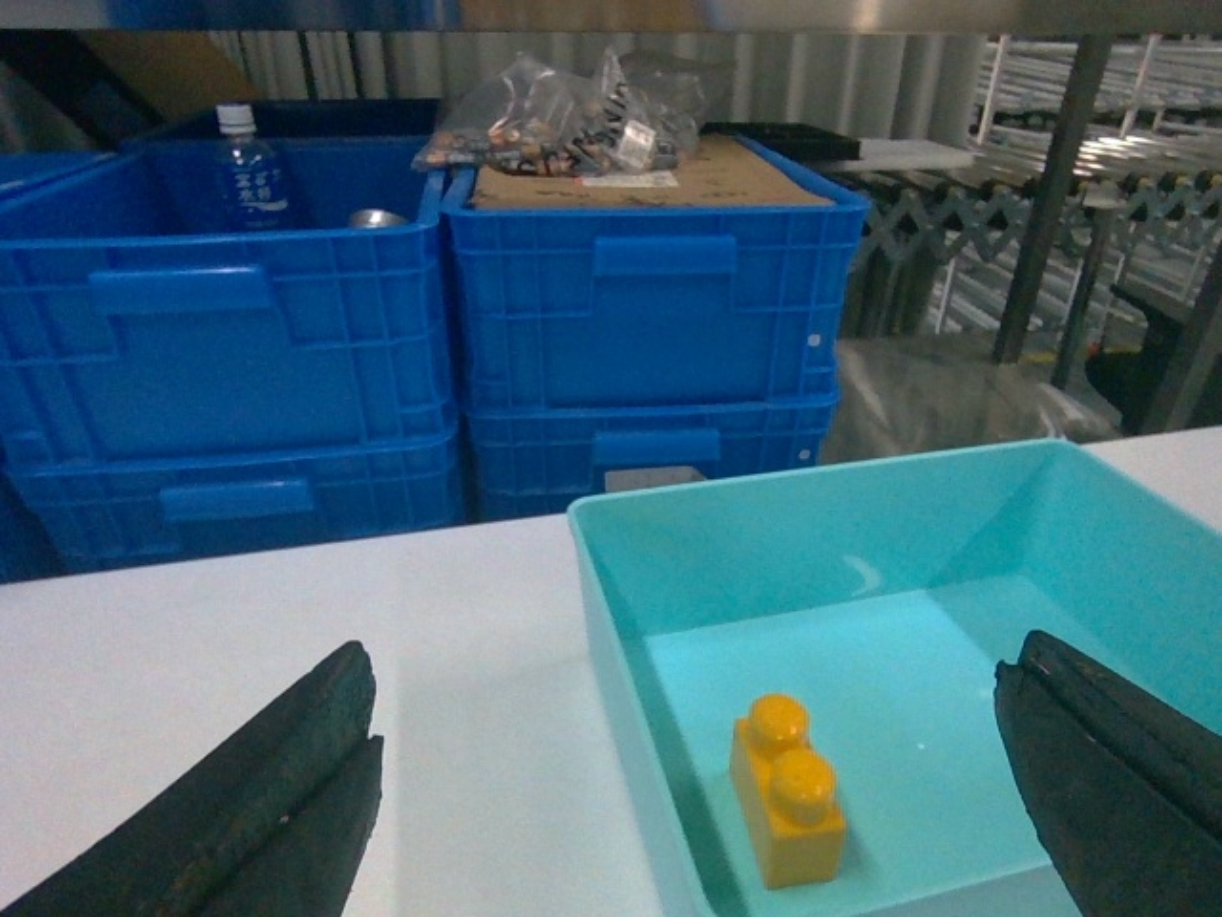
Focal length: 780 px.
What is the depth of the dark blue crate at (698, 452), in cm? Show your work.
Real span ≈ 29.8 cm
Edge pixels: (475, 466), (820, 445)
Span in pixels = sqrt((820 - 475)^2 + (466 - 445)^2) = 346 px
Distance from the camera = focal length * real span / span in pixels = 780 * 29.8 / 346 = 67.2 cm
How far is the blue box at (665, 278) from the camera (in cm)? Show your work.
Real span ≈ 29.9 cm
Edge pixels: (462, 299), (847, 261)
Span in pixels = sqrt((847 - 462)^2 + (299 - 261)^2) = 387 px
Distance from the camera = focal length * real span / span in pixels = 780 * 29.9 / 387 = 60.3 cm
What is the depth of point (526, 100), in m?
0.719
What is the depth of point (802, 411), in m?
0.653
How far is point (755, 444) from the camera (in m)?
0.662
